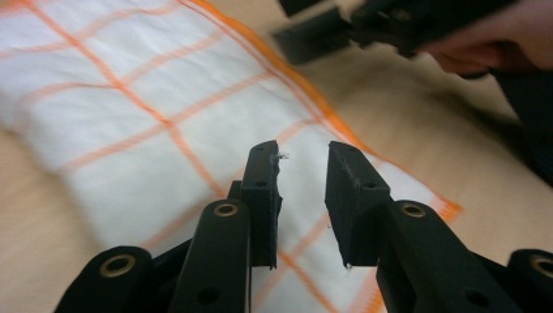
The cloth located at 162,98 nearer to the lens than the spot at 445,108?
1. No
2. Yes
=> 2.
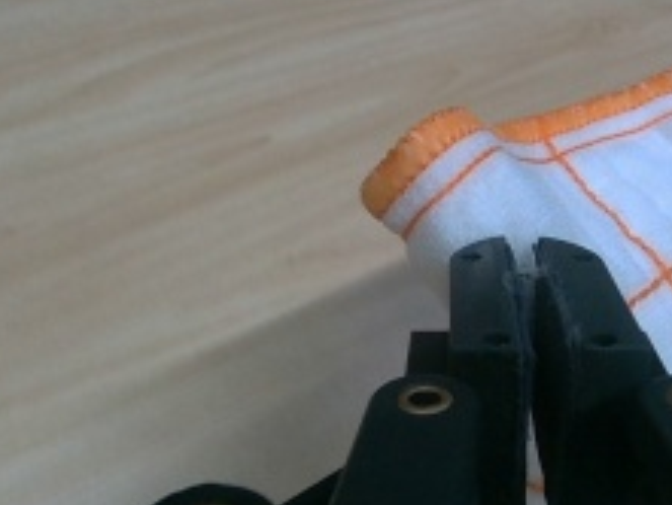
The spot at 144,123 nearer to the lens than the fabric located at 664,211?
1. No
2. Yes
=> 1.
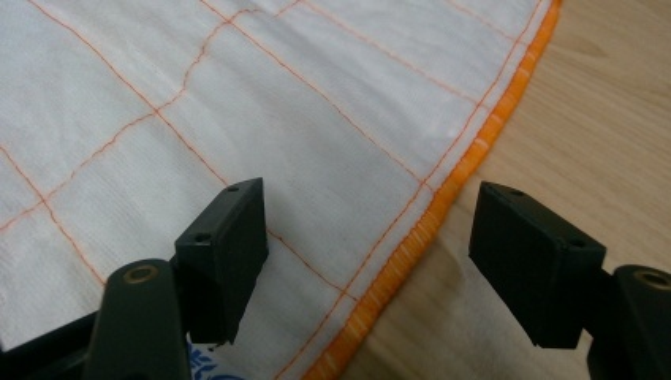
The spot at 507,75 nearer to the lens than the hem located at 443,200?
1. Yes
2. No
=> 2.
